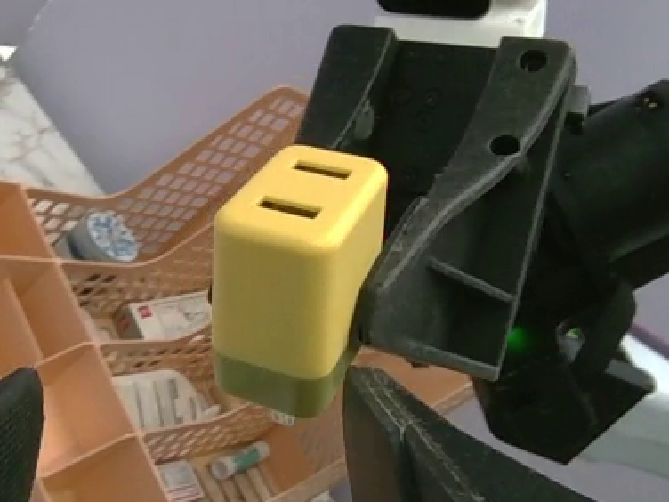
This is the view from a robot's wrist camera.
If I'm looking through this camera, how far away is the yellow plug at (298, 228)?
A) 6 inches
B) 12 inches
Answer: A)
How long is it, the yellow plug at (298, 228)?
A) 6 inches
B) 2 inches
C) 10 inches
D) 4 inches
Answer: B)
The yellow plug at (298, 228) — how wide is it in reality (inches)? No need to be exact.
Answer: 1 inch
